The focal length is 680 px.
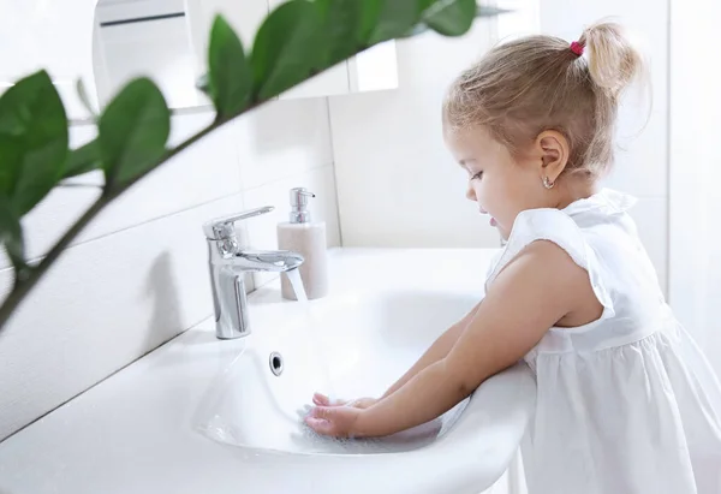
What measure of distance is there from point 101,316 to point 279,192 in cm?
46

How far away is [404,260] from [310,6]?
39.8 inches

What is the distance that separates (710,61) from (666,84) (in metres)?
0.08

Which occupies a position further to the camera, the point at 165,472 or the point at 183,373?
the point at 183,373

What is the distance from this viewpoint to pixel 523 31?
4.04 ft

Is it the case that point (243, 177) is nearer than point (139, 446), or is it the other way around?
point (139, 446)

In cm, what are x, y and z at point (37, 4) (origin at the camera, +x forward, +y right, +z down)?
(67, -32, -24)

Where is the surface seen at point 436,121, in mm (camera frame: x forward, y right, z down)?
(1289, 144, -236)

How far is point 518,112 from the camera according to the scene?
836 mm

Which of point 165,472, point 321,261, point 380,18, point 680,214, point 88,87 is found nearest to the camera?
point 380,18

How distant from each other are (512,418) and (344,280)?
1.82ft

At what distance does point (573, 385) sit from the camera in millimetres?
779

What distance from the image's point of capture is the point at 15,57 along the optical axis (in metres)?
0.65

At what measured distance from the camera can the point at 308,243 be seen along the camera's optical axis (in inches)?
39.5

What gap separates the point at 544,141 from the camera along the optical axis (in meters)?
0.83

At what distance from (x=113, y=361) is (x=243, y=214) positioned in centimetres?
23

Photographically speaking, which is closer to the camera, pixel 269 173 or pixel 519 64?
pixel 519 64

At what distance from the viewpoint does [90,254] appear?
2.42 feet

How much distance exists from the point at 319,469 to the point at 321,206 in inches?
33.6

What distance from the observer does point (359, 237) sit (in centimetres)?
140

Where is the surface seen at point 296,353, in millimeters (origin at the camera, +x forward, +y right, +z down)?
(917, -86, 144)

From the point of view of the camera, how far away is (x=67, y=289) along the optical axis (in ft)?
2.32

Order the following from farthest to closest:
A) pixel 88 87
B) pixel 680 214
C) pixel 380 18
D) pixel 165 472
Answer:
pixel 680 214 → pixel 88 87 → pixel 165 472 → pixel 380 18
